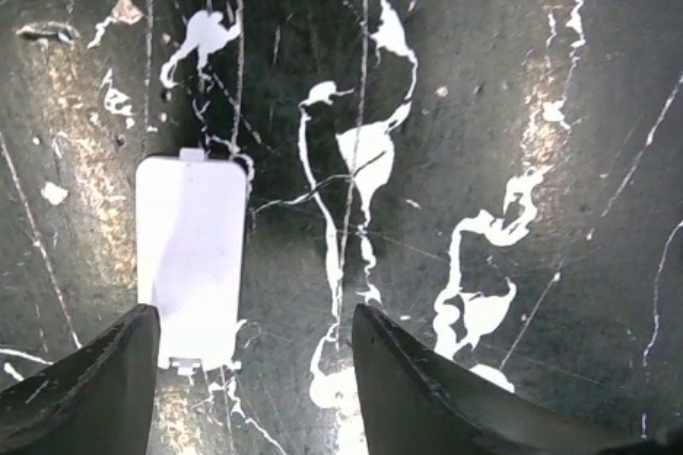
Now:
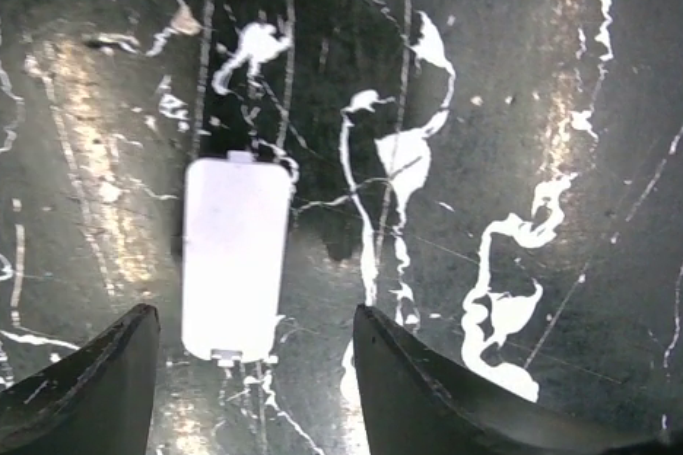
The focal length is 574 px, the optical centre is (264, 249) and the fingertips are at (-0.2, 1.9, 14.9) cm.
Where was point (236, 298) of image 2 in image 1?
[194, 303]
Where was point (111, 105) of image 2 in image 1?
[51, 101]
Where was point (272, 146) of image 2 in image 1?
[226, 143]
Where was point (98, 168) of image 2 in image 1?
[41, 168]
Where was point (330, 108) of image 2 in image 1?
[286, 102]
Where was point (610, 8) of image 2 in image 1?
out of view
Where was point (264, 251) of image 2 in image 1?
[223, 254]
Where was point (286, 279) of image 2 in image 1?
[246, 282]
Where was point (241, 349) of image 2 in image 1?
[200, 357]
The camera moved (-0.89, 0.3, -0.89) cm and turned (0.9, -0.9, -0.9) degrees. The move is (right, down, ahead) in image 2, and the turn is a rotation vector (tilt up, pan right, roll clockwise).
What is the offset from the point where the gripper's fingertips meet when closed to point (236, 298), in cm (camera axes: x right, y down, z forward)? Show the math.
Same point in image 1: (194, 303)
Lens distortion: small
Corrected for the turn = (194, 303) rotated by (-0.9, 0.9, 0.9) degrees = (202, 311)
Shift in x = 202 − 236 = -34 px
Pixels from centre = 202 − 264 = -62 px
Depth = (focal length × move right − pixels from centre × move ahead) / shift = (574 × (-0.89) − (-62) × (-0.89)) / (-34) = (-510.86 − 55.18) / (-34) = -566.04 / (-34) = 16.6 cm
Right of the camera = (x − centre x) × depth / focal length = (236 − 264) × 16.6 / 574 = -0.8 cm
Down from the camera = (y − centre y) × depth / focal length = (298 − 249) × 16.6 / 574 = 1.4 cm
From the fingertips = (right, down, depth) − fingertips = (-0.8, 1.4, 16.6) − (-0.2, 1.9, 14.9) = (-0.6, -0.5, 1.7) cm
Would closing now pinch that exact spot? maybe
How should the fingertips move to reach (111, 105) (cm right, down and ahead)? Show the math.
Same point in image 1: (51, 101)
Lens distortion: small
Corrected for the turn = (51, 101) rotated by (-0.9, 0.9, 0.9) degrees = (64, 108)
Shift in x = 64 − 111 = -47 px
Pixels from centre = 64 − 264 = -200 px
Depth = (focal length × move right − pixels from centre × move ahead) / shift = (574 × (-0.89) − (-200) × (-0.89)) / (-47) = (-510.86 − 178) / (-47) = -688.86 / (-47) = 14.7 cm
Right of the camera = (x − centre x) × depth / focal length = (111 − 264) × 14.7 / 574 = -3.9 cm
Down from the camera = (y − centre y) × depth / focal length = (105 − 249) × 14.7 / 574 = -3.7 cm
From the fingertips = (right, down, depth) − fingertips = (-3.9, -3.7, 14.7) − (-0.2, 1.9, 14.9) = (-3.7, -5.6, -0.2) cm
Would closing now pinch that exact spot? no
